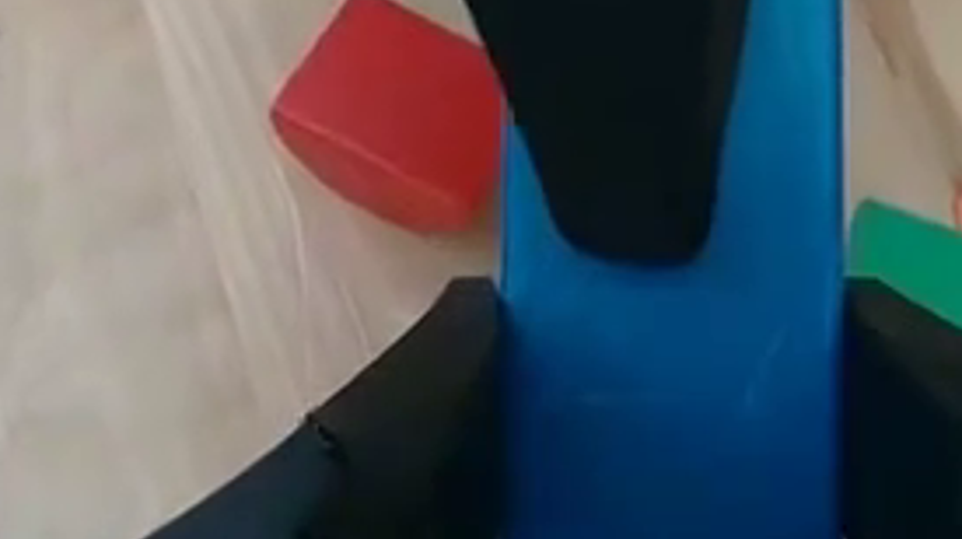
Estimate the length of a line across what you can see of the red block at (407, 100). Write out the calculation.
True span ≈ 3.3 cm
Edges: (357, 201), (443, 29)
Span in pixels = sqrt((443 - 357)^2 + (201 - 29)^2) = 192 px
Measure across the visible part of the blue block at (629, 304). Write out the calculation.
True span ≈ 2.8 cm
Edges: (508, 304), (841, 304)
Span in pixels = 841 - 508 = 333 px
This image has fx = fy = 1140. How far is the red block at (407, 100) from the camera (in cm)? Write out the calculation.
Distance = focal length * true span / span in pixels = 1140 * 3.3 / 192 = 19.6 cm
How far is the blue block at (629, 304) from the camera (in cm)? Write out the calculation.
Distance = focal length * true span / span in pixels = 1140 * 2.8 / 333 = 9.6 cm
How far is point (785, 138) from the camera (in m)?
0.10
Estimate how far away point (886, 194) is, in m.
0.22
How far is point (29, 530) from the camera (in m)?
0.17
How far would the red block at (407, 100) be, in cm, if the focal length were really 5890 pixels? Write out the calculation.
Distance = focal length * true span / span in pixels = 5890 * 3.3 / 192 = 101.2 cm
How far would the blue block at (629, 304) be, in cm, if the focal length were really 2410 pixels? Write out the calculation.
Distance = focal length * true span / span in pixels = 2410 * 2.8 / 333 = 20.3 cm
